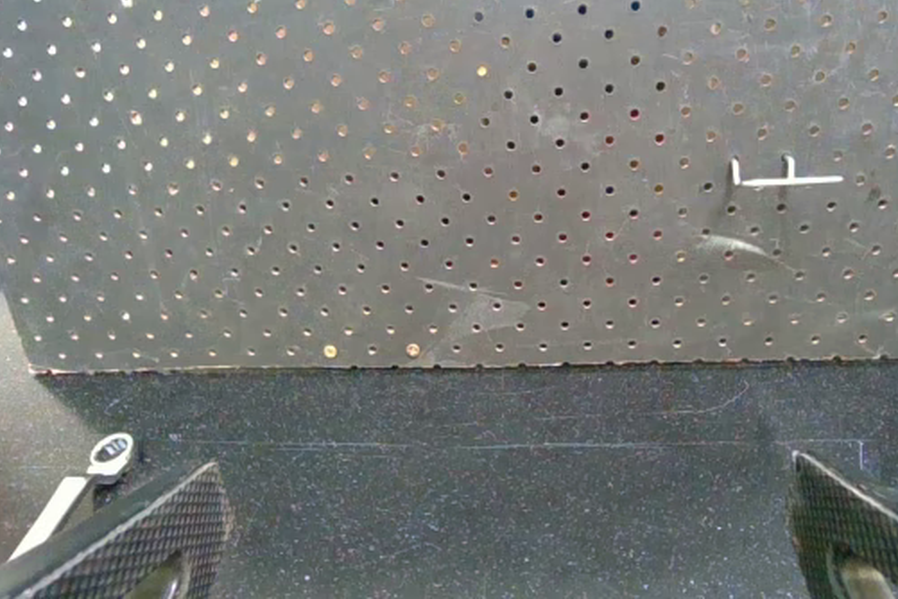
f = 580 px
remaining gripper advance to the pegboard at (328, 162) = 24 cm
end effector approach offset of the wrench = 15 cm
